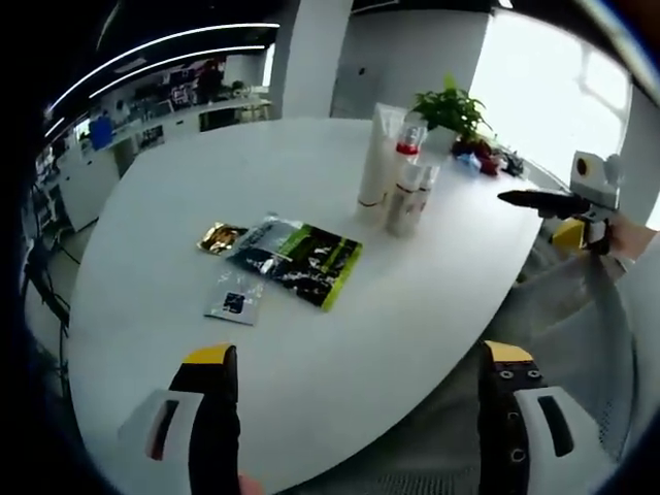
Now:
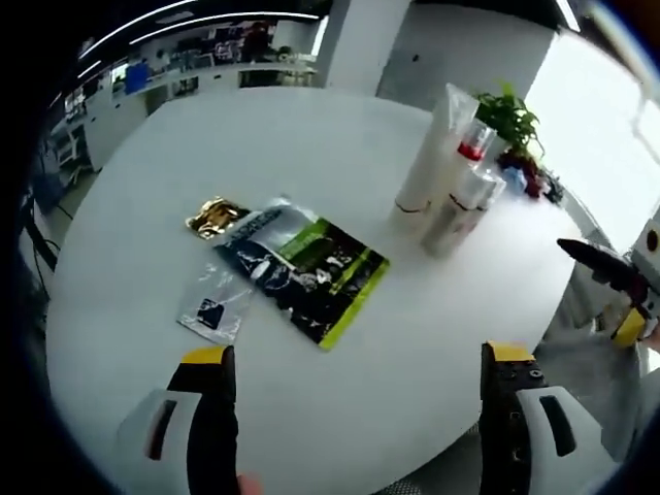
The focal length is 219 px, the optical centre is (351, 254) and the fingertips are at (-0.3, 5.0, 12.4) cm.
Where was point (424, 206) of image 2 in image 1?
[381, 199]
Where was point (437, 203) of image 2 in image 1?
[390, 194]
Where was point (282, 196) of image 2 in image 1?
[270, 214]
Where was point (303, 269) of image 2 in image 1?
[299, 259]
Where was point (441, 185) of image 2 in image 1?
[390, 179]
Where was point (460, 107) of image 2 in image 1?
[389, 118]
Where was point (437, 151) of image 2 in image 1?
[381, 154]
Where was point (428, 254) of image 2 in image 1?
[391, 235]
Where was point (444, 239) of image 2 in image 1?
[402, 221]
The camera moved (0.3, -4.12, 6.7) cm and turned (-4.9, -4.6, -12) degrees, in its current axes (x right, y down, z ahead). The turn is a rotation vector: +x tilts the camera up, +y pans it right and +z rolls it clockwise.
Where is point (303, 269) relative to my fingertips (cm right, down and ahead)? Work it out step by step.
In image 1: (299, 259)
Lens distortion: small
Without the rotation = (299, 259) rotated by (4.9, 4.6, 12) degrees = (319, 231)
Parallax in y = 231 − 269 = -38 px
Pixels from centre = 231 − 254 = -23 px
Depth = (focal length × move down − pixels from centre × move ahead) / parallax = (219 × (-4.12) − (-23) × 6.7) / (-38) = (-902.28 − (-154.1)) / (-38) = -748.18 / (-38) = 19.7 cm
Right of the camera = (x − centre x) × depth / focal length = (303 − 351) × 19.7 / 219 = -4.3 cm
Down from the camera = (y − centre y) × depth / focal length = (269 − 254) × 19.7 / 219 = 1.3 cm
Offset = (right, down, depth) − fingertips = (-4.3, 1.3, 19.7) − (-0.3, 5.0, 12.4) = (-4.0, -3.7, 7.3) cm
Is that point where the fingertips would close? no
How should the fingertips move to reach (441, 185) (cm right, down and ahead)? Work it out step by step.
In image 1: (390, 179)
Lens distortion: too large to triangulate
Depth ≈ 24.1 cm
Right of the camera ≈ 11.0 cm
Down from the camera ≈ -8.4 cm
Offset = (right, down, depth) − fingertips = (11.0, -8.4, 24.1) − (-0.3, 5.0, 12.4) = (11.3, -13.4, 11.7) cm
Is that point where the fingertips would close? no
